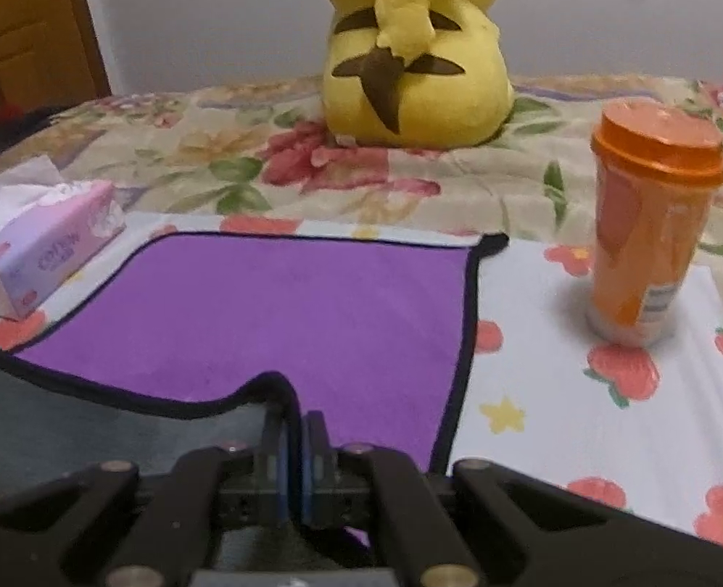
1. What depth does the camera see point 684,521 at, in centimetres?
~21.0 centimetres
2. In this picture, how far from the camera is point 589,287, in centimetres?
~36.4 centimetres
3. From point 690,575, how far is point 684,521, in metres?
~0.210 metres
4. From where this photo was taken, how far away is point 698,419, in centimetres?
~25.8 centimetres
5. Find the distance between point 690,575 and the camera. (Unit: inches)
~2.0 inches
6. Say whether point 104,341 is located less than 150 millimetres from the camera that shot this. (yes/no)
no
